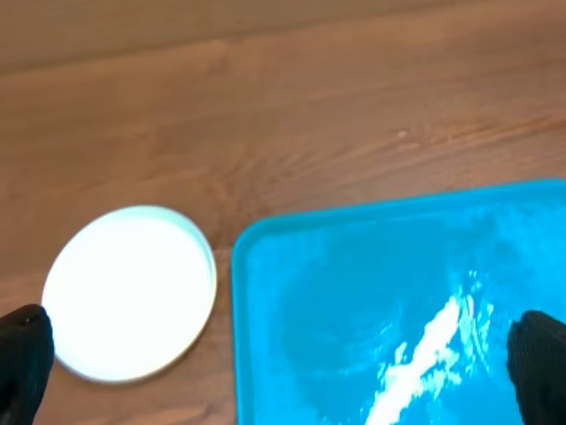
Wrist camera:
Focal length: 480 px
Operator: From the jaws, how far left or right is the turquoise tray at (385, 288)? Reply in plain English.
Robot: 10.8 cm right, approximately.
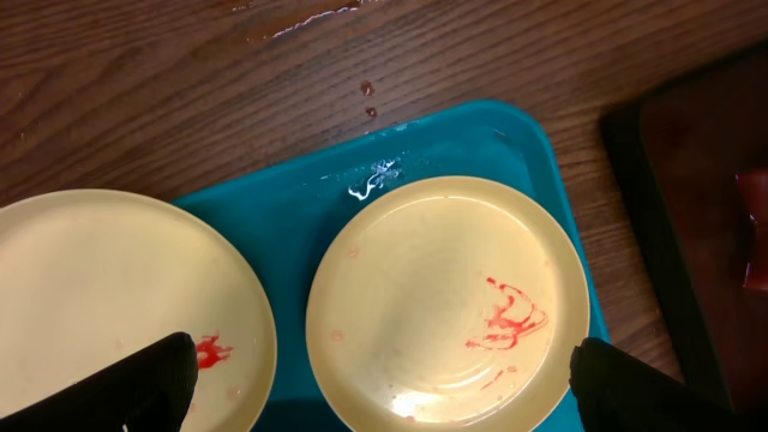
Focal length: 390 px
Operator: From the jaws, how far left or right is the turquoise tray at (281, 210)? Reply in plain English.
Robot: 6.7 cm left, approximately.
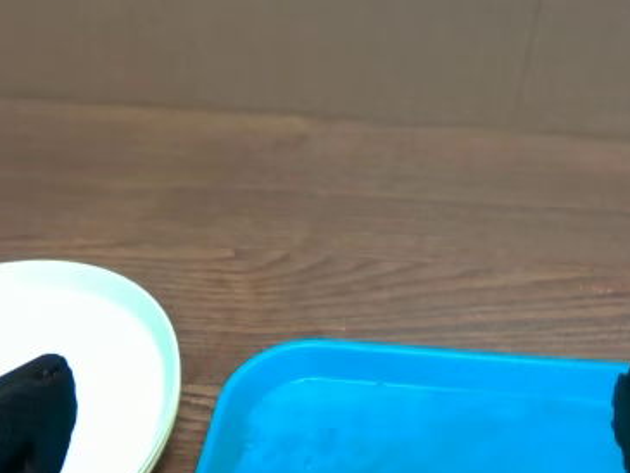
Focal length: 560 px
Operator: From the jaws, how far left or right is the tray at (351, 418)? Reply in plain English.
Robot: 0.2 cm right, approximately.
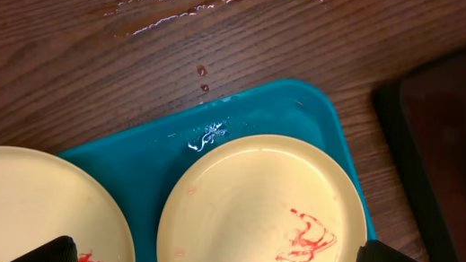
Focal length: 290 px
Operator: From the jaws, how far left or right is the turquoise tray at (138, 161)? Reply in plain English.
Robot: 7.0 cm left, approximately.
